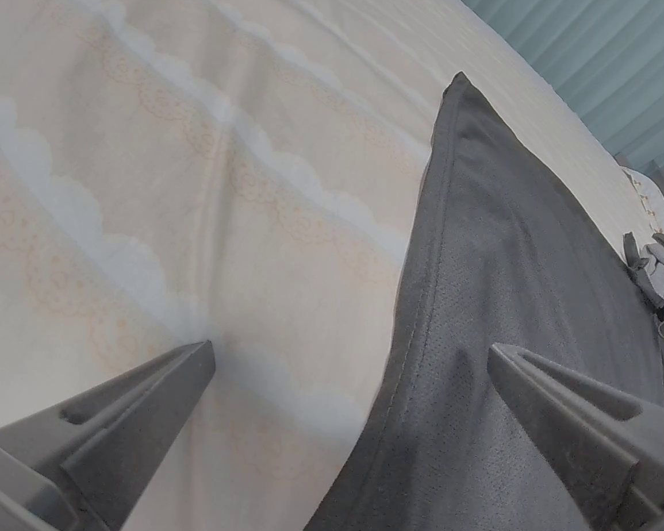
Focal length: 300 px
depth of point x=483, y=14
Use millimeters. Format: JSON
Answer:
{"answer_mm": 955}
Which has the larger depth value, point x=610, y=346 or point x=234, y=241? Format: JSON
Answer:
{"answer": "point x=610, y=346"}
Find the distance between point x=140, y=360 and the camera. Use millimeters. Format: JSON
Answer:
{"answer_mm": 79}
